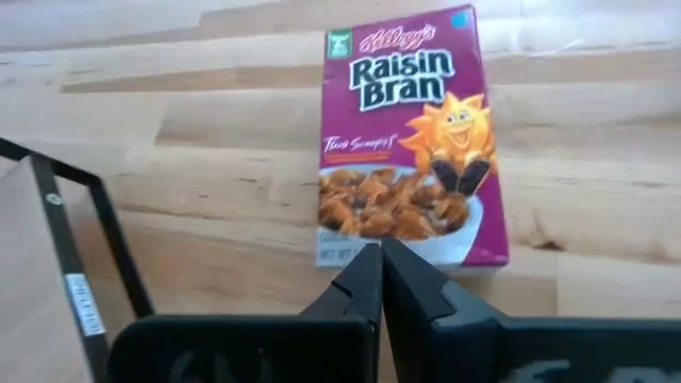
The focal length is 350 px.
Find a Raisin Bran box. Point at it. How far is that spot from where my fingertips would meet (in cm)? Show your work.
Where the fingertips would meet: pixel (380, 250), depth ≈ 10.9 cm
Raisin Bran box: pixel (410, 179), depth ≈ 13.6 cm
Ahead = object depth - fingertip depth = 13.6 - 10.9 = 2.7 cm
Right of the fingertips ≈ 1.4 cm
Down from the fingertips ≈ -2.3 cm
Total distance = sqrt(ahead^2 + right^2 + down^2) = sqrt(2.7^2 + 1.4^2 + (-2.3)^2) = 3.8 cm
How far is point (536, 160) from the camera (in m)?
0.17
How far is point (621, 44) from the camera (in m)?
0.18
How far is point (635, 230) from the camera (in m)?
0.15
